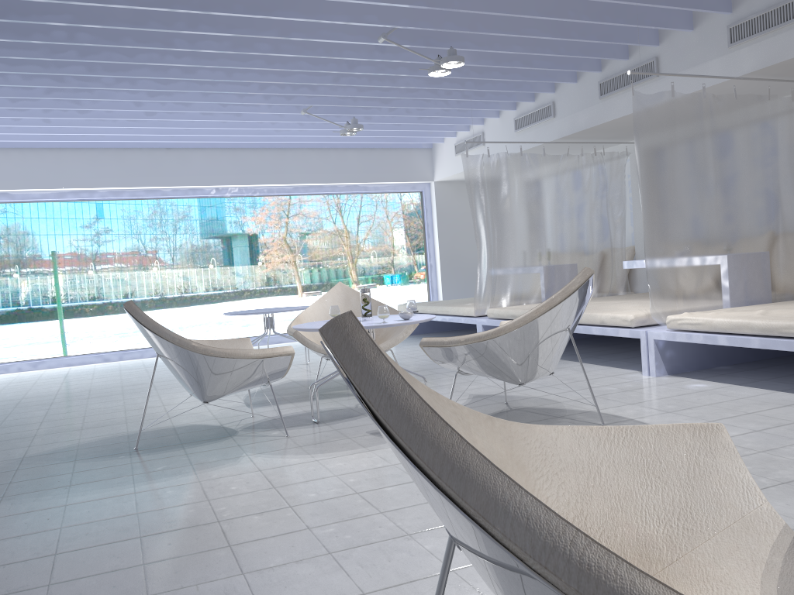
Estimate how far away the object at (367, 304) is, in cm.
398.9
